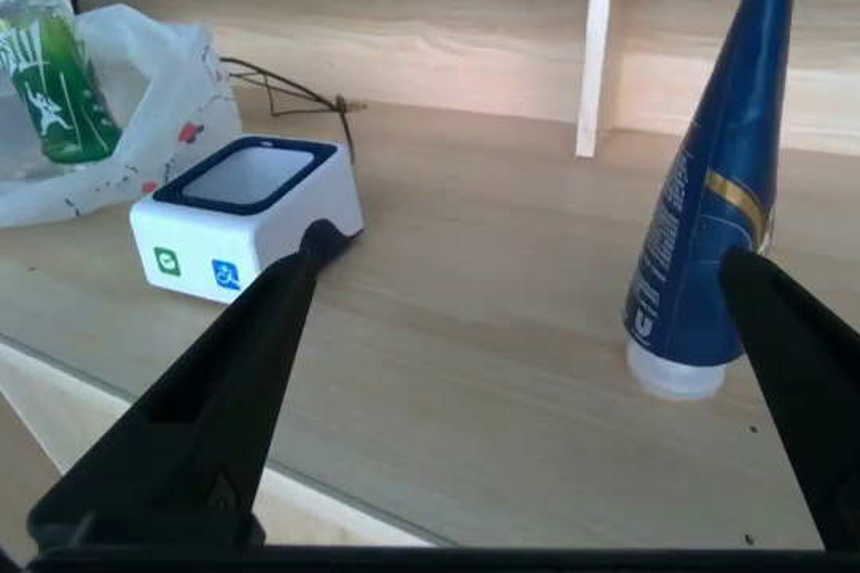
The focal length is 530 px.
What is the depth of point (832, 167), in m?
0.501
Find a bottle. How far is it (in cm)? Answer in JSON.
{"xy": [29, 26], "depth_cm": 48.3}
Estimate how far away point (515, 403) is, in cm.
27.7
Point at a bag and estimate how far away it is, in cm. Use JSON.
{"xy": [163, 78], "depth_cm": 50.7}
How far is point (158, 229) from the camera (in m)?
0.323
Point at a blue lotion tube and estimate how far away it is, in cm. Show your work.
Position in the image: (715, 204)
Edges: (664, 183), (773, 209)
Apparent span = √((773 − 664)² + (209 − 183)²) = 112 px
Real span ≈ 3.8 cm
Depth = focal length × real span ÷ apparent span = 530 × 3.8 ÷ 112 = 18.0 cm
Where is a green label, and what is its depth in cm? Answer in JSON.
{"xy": [168, 260], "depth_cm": 32.9}
